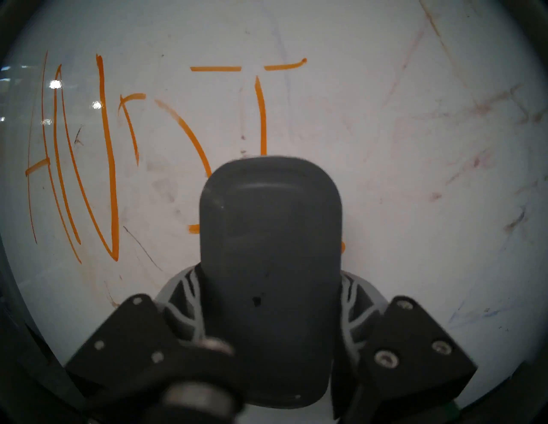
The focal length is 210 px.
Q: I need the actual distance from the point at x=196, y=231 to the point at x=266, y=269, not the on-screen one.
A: 5.5 centimetres
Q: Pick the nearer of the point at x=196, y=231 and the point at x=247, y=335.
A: the point at x=247, y=335
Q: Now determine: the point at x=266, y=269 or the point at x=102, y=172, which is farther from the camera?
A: the point at x=102, y=172
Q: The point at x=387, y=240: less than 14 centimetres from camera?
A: yes
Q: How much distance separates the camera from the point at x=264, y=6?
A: 8.1 centimetres
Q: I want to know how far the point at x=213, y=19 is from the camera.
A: 8.6 centimetres
